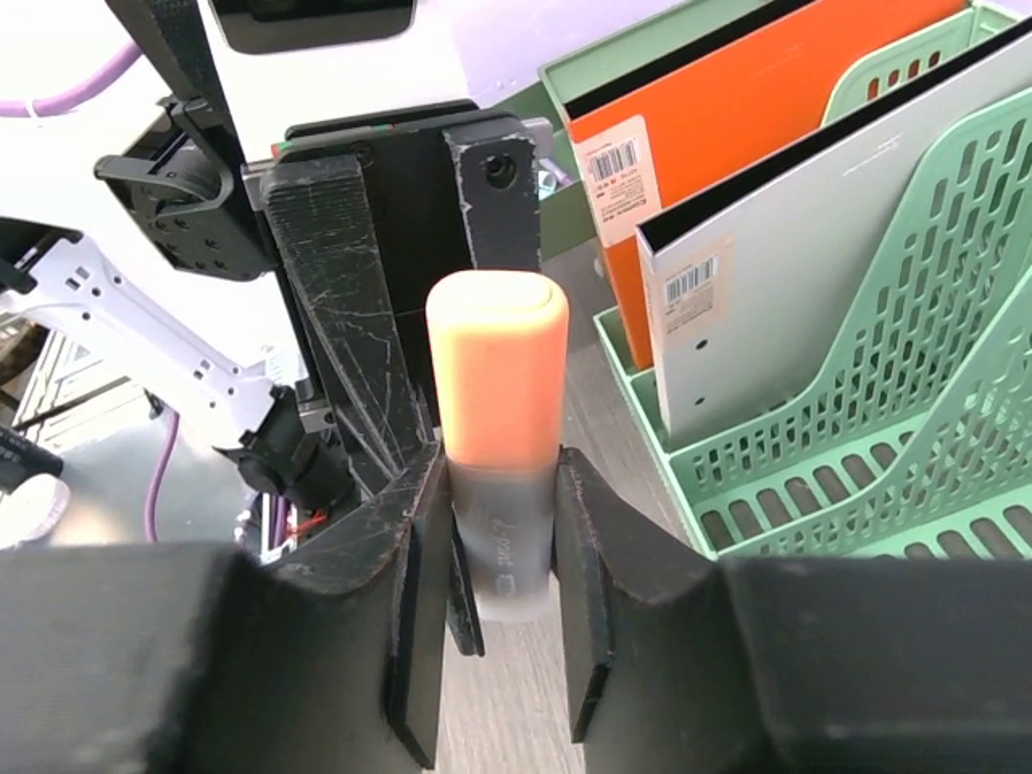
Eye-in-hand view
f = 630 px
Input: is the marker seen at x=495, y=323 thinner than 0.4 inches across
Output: no
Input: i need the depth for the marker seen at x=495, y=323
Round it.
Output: Depth: 0.10 metres.
